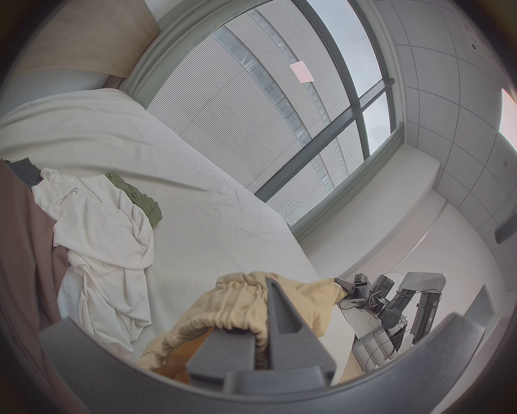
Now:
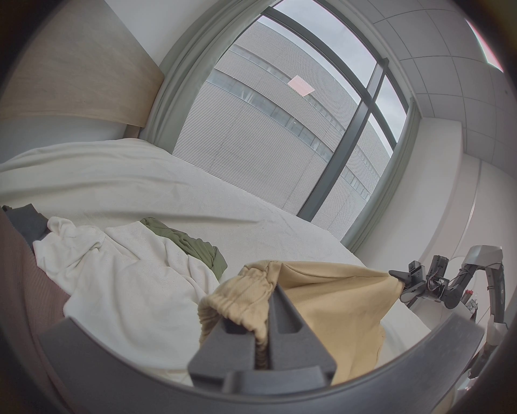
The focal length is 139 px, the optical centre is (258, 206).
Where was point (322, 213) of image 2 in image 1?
[278, 197]
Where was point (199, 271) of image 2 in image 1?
[138, 215]
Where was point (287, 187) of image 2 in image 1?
[250, 165]
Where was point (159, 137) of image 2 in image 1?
[138, 90]
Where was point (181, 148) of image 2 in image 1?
[157, 103]
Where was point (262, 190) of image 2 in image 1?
[226, 162]
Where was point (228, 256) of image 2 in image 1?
[166, 212]
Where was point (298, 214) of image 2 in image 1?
[256, 192]
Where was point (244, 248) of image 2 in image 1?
[183, 209]
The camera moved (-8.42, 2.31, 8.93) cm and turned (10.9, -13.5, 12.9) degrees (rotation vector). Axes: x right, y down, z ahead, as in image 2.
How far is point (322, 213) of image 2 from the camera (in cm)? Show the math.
Match in image 1: (278, 197)
Lens distortion: small
Without the rotation = (278, 197) rotated by (-10.9, 13.5, -12.9) degrees = (314, 215)
Shift in x = 314 - 322 = -8 px, too small to triangulate
Depth ≈ 141.9 cm
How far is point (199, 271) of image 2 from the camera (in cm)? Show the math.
Match in image 1: (138, 215)
Lens distortion: too large to triangulate
Depth ≈ 16.4 cm
